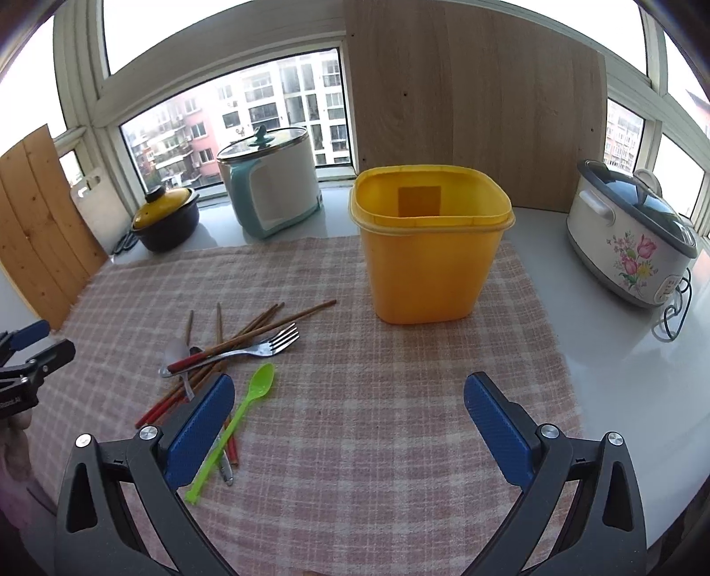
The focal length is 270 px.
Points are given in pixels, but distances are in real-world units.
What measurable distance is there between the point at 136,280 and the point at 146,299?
0.292ft

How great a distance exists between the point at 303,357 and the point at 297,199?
0.28m

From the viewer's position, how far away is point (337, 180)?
1.899 feet

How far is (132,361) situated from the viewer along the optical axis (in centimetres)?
29.3

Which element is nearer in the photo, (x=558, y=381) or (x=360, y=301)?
(x=558, y=381)

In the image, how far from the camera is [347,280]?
35.8 centimetres

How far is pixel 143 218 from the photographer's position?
0.42 meters

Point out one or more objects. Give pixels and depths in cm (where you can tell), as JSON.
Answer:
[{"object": "green spoon", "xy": [262, 381], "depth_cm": 26.0}, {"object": "floral cooker", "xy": [635, 239]}, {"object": "empty yellow container", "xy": [435, 257], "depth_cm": 21.5}, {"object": "tall wooden board", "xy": [479, 102], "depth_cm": 35.0}]

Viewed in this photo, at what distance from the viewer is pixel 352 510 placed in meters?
0.17

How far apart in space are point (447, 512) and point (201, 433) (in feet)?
0.67

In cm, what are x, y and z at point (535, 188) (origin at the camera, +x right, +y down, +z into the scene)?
(37.8, -21.6, 43.0)

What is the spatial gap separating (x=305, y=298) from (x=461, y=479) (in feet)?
0.89

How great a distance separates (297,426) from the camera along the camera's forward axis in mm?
232

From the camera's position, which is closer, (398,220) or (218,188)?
(398,220)

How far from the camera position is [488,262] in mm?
225

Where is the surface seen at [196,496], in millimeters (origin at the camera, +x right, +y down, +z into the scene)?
(-147, 194, 176)

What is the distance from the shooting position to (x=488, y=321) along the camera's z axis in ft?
0.95

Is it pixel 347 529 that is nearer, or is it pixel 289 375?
pixel 347 529
